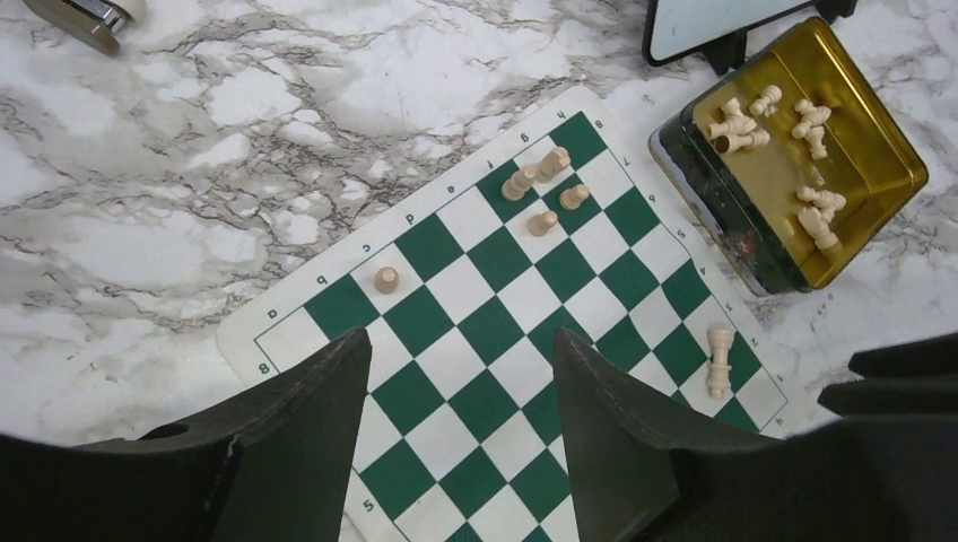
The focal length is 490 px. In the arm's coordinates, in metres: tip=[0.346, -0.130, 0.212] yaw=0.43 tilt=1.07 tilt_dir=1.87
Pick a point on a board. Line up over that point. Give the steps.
Board: at (456, 477)
Spot straight below the gripper: (404, 355)
Gap right in the image ≈ 0.037 m
Gap up in the image ≈ -0.082 m
Image right, in the arm's axes = (cos(yaw), sin(yaw)) = (cos(0.43), sin(0.43)) = (0.909, 0.417)
Image up, in the arm's axes = (-sin(yaw), cos(yaw)) = (-0.417, 0.909)
Move = gap right × image right + gap up × image up = 0.037 × (0.909, 0.417) + (-0.082) × (-0.417, 0.909) = (0.068, -0.059) m
New position = tip + move = (0.346, -0.130) + (0.068, -0.059) = (0.414, -0.189) m
Distance to move = √(0.068² + (-0.059)²) = 0.090 m
Lined up to begin with (within 0.02 m)? 0.090 ≥ 0.02, so no
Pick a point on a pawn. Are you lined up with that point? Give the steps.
Pawn: at (543, 220)
Spot straight below the gripper: (404, 355)
Gap right in the image ≈ 0.093 m
Gap up in the image ≈ 0.094 m
Image right, in the arm's axes = (cos(yaw), sin(yaw)) = (cos(0.43), sin(0.43)) = (0.909, 0.417)
Image up, in the arm's axes = (-sin(yaw), cos(yaw)) = (-0.417, 0.909)
Move = gap right × image right + gap up × image up = 0.093 × (0.909, 0.417) + 0.094 × (-0.417, 0.909) = (0.045, 0.124) m
New position = tip + move = (0.346, -0.130) + (0.045, 0.124) = (0.391, -0.006) m
Distance to move = √(0.045² + 0.124²) = 0.132 m
Lined up (within 0.02 m)? 0.132 ≥ 0.02, so no
